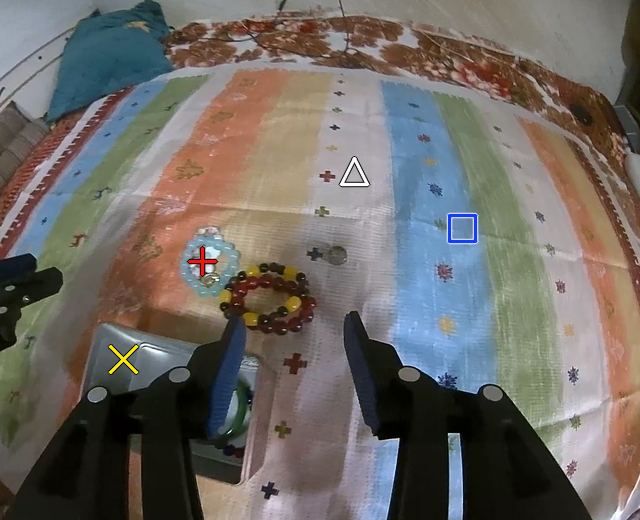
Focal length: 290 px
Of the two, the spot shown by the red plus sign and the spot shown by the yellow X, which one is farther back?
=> spot shown by the red plus sign
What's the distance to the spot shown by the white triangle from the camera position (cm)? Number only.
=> 35.9
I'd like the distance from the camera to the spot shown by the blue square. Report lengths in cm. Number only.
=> 31.5
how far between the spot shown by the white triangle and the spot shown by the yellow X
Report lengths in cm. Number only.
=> 33.9
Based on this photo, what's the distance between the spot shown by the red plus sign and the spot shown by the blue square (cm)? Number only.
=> 30.1
